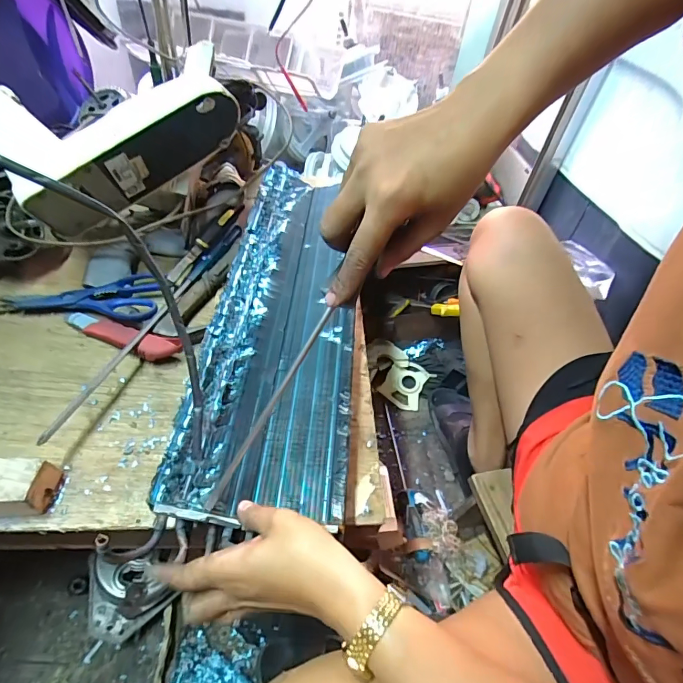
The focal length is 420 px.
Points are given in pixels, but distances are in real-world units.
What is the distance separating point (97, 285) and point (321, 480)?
0.389 metres

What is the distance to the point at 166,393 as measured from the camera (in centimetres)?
45.4

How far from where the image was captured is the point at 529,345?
1.778 ft

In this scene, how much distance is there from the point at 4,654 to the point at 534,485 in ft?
2.275

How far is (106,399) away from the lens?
1.450 feet

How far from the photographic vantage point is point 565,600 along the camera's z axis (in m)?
0.341

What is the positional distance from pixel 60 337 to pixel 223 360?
211mm

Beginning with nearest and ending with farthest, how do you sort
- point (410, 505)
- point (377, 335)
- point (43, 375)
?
point (43, 375) < point (410, 505) < point (377, 335)

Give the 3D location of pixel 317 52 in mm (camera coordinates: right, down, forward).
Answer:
(-51, -621, 899)

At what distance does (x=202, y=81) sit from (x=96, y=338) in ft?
1.041

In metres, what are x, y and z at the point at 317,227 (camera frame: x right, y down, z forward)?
(-0.039, -0.182, 0.666)

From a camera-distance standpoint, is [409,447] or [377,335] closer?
[409,447]

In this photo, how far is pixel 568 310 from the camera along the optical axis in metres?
0.544

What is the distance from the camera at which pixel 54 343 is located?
48.0 cm

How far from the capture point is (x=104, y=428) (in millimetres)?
418

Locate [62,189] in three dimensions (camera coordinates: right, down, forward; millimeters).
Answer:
(-184, -100, 276)

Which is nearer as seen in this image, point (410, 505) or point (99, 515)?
point (99, 515)

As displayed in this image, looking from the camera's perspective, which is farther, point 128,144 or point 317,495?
point 128,144

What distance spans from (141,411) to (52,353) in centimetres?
13.5

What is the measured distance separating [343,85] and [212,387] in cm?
87.5

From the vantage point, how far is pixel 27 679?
0.532 metres

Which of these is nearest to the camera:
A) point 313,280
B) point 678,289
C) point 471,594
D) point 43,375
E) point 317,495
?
point 678,289

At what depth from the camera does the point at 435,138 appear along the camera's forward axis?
10.11 inches
